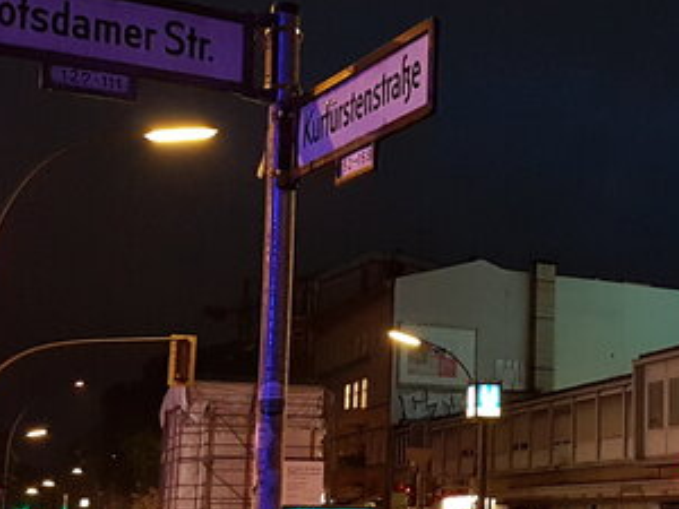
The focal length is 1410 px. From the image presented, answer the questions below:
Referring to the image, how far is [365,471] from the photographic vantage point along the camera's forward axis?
2941 inches

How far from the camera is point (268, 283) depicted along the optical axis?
7902 millimetres

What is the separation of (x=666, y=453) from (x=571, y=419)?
9176 millimetres

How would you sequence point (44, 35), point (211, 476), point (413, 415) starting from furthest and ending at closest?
point (413, 415) → point (211, 476) → point (44, 35)

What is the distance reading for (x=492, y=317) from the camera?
236ft

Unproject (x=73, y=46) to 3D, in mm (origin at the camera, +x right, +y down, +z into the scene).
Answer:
(-1337, -1064, 7543)

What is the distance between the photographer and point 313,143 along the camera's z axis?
789 centimetres

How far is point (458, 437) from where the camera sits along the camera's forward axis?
64975mm

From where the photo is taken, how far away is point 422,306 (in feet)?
234

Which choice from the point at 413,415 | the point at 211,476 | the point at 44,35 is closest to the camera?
the point at 44,35

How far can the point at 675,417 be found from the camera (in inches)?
1803

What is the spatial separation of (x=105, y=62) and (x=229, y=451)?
161ft

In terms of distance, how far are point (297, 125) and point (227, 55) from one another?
54cm

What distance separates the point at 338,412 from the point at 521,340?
1326 cm

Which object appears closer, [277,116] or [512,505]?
[277,116]

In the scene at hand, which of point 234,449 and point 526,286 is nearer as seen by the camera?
point 234,449

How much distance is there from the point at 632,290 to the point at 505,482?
60.0ft

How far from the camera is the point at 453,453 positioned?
65124mm

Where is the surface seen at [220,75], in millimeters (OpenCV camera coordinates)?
(-631, -974, 7905)

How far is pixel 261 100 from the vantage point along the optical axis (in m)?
8.06

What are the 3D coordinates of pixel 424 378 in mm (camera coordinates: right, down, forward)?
(4305, 6301, 71579)

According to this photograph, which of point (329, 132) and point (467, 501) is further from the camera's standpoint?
point (467, 501)

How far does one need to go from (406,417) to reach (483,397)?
36.1 m
